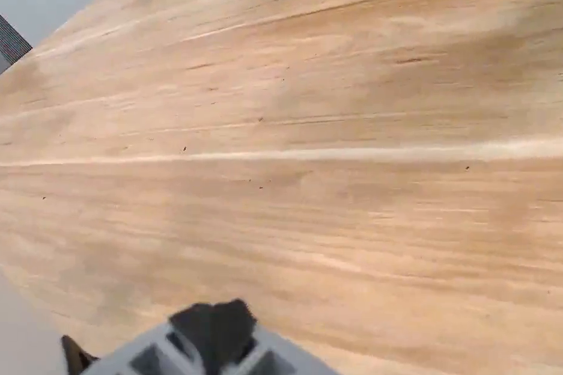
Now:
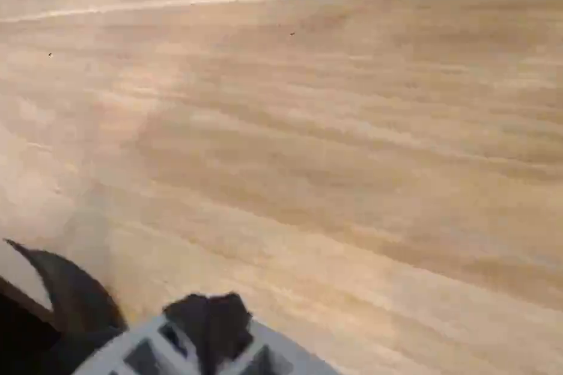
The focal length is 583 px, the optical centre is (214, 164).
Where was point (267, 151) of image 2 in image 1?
[243, 277]
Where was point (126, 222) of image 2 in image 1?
[129, 337]
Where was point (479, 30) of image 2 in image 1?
[397, 186]
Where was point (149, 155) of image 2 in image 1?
[144, 282]
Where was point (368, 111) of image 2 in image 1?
[319, 246]
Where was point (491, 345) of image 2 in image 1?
out of view
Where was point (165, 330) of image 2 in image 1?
on the gripper
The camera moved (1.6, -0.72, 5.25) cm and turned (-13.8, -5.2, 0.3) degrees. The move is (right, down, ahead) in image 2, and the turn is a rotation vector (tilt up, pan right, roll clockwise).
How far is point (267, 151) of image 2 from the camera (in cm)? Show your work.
Match in image 1: (243, 277)
Lens distortion: small
With the camera's turn undone = (243, 277) rotated by (13.8, 5.2, -0.3) degrees = (296, 135)
Shift in x = 296 - 267 = 29 px
Pixels from centre = 296 - 214 = 82 px
Depth = (focal length × move right - pixels from centre × move ahead) / shift = (583 × 1.6 - 82 × 5.25) / 29 = (932.8 - 430.5) / 29 = 502.3 / 29 = 17.3 cm
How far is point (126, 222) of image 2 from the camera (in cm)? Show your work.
Match in image 1: (129, 337)
Lens distortion: small
With the camera's turn undone = (129, 337) rotated by (13.8, 5.2, -0.3) degrees = (186, 191)
Shift in x = 186 - 126 = 60 px
Pixels from centre = 186 - 214 = -28 px
Depth = (focal length × move right - pixels from centre × move ahead) / shift = (583 × 1.6 - (-28) × 5.25) / 60 = (932.8 - (-147)) / 60 = 1079.8 / 60 = 18.0 cm
